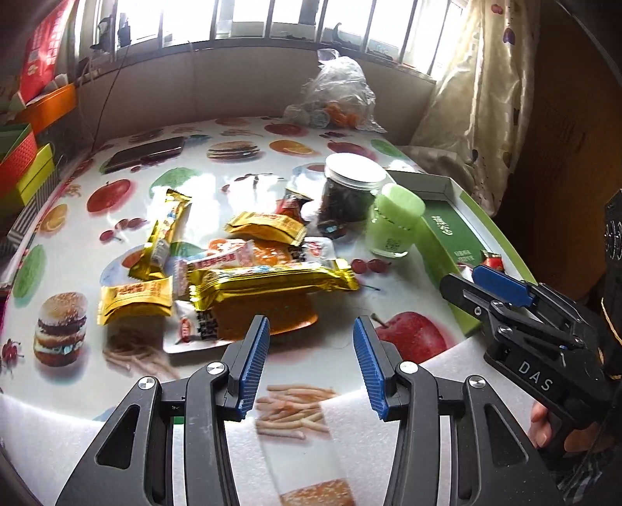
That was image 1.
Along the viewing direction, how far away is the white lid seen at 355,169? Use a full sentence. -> From where the picture was taken, the white lid seen at 355,169 is about 249 millimetres away.
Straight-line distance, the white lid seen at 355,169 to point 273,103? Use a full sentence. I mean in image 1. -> From the white lid seen at 355,169 to point 273,103 it is 455 millimetres.
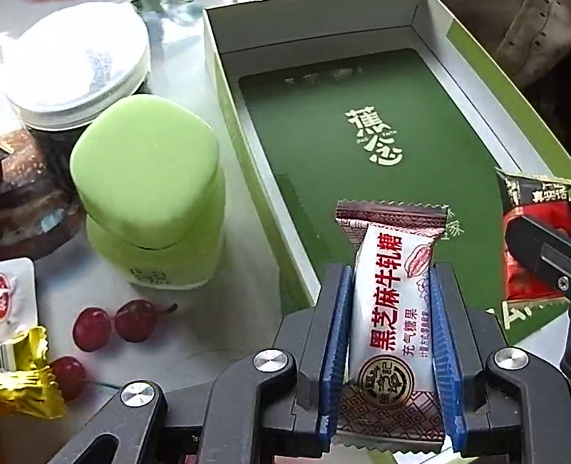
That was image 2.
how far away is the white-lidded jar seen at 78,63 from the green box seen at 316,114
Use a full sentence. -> Going straight from the green box seen at 316,114 to the white-lidded jar seen at 78,63 covers 127 millimetres.
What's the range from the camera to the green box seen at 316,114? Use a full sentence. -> The estimated depth of the green box seen at 316,114 from the camera is 230 millimetres.
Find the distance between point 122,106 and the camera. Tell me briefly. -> In camera coordinates, point 122,106 has a depth of 143 millimetres.
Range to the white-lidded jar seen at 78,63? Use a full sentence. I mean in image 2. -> The camera sees the white-lidded jar seen at 78,63 at a depth of 158 millimetres.
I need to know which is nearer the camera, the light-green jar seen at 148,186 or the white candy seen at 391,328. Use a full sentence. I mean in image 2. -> Of the light-green jar seen at 148,186 and the white candy seen at 391,328, nearest the camera position is the white candy.
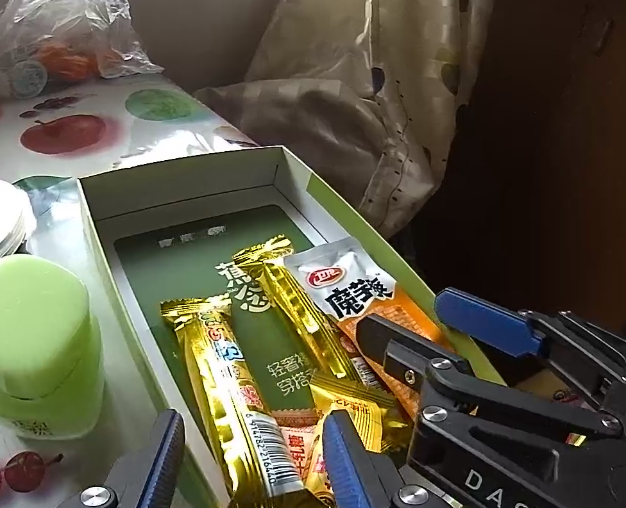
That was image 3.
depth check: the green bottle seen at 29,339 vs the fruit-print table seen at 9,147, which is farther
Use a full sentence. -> Between the green bottle seen at 29,339 and the fruit-print table seen at 9,147, the one lying at greater depth is the fruit-print table.
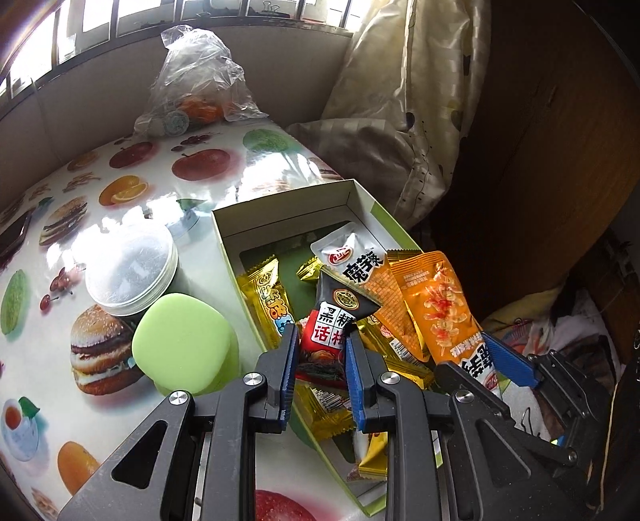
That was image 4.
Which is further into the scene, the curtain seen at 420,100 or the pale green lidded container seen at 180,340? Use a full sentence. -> Ranking the curtain seen at 420,100 and the pale green lidded container seen at 180,340 by depth, the farther comes out as the curtain.
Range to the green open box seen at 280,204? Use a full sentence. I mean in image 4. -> The distance from the camera to the green open box seen at 280,204 is 218 millimetres.
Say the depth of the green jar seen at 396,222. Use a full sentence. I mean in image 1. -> Looking through the camera, the green jar seen at 396,222 is about 214 millimetres away.
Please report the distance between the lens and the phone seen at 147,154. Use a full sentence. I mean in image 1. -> The z-distance from the camera to the phone seen at 147,154 is 331 millimetres.
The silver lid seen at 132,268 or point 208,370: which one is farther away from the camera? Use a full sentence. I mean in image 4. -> Of the silver lid seen at 132,268 and point 208,370, the more distant from the viewpoint is the silver lid seen at 132,268.
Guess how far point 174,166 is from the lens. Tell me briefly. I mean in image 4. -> Point 174,166 is at a depth of 273 millimetres.
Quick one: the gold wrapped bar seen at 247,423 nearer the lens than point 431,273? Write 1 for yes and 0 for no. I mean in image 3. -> 1
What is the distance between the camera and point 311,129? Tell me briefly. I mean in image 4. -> Point 311,129 appears at a camera distance of 540 millimetres.
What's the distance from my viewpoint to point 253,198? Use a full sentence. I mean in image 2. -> Seen from the camera, point 253,198 lies at a depth of 201 millimetres.
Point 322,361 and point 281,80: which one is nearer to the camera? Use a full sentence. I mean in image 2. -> From the camera's viewpoint, the closer of point 322,361 and point 281,80 is point 322,361.
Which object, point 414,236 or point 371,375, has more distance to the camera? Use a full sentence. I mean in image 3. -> Depth comparison of point 414,236 and point 371,375: the farther is point 414,236.
